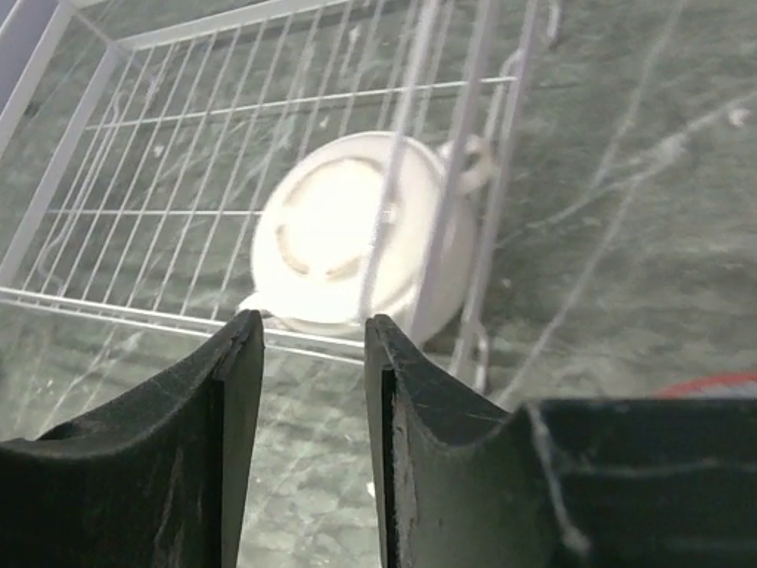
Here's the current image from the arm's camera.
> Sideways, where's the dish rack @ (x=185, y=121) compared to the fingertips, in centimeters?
left: 13.6 centimeters
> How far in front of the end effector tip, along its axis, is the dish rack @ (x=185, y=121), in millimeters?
approximately 347 millimeters
